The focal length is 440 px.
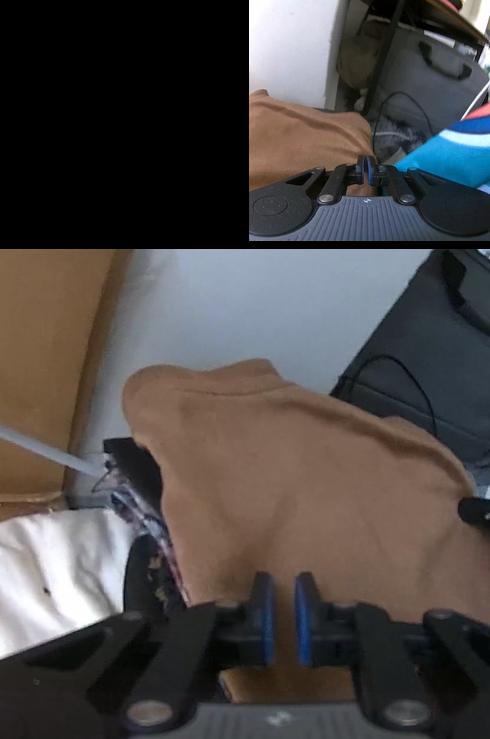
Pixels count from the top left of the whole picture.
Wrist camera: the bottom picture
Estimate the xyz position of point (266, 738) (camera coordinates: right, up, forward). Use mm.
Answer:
(2, -35, 56)

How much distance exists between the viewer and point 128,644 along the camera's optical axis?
0.079m

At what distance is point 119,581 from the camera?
253 mm

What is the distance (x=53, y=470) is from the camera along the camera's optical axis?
0.265 m

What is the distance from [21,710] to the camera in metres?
0.055

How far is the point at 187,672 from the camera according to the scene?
2.83 inches

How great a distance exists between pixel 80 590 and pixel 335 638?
0.581 feet

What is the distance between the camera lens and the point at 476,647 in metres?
0.076

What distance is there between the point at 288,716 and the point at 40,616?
0.185m

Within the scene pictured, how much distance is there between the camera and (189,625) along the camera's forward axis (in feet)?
0.303

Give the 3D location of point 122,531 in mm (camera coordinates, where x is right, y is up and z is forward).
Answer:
(-82, -25, 289)

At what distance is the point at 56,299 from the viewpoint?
0.180 metres

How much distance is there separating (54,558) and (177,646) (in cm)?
18.2

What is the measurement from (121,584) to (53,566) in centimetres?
4.2

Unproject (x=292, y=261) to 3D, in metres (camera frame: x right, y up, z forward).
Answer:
(0.024, 0.126, 0.215)

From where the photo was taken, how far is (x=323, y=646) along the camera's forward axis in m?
0.096

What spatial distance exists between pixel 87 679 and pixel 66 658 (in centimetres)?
1.3
